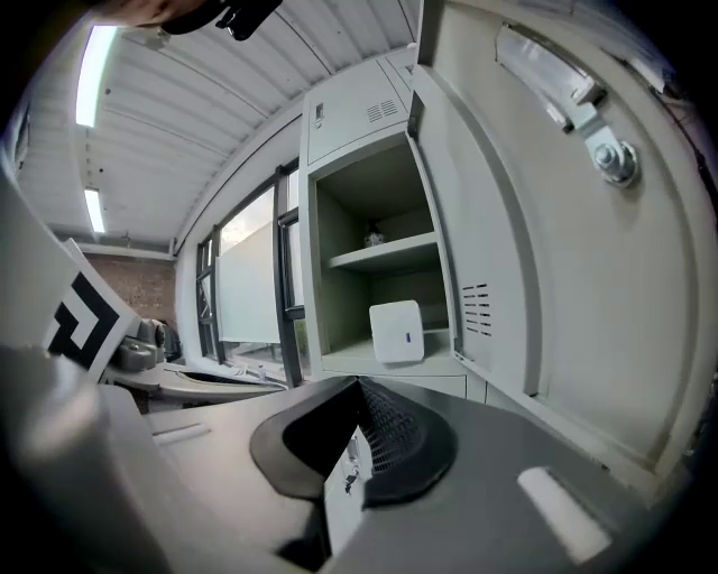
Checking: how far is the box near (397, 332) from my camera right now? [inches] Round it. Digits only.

10

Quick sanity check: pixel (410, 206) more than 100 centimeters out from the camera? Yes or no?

no

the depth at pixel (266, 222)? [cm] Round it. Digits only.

161

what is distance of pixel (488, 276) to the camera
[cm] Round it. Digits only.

14

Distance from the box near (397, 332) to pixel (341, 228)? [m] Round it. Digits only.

0.35

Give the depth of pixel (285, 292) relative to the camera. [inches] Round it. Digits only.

52

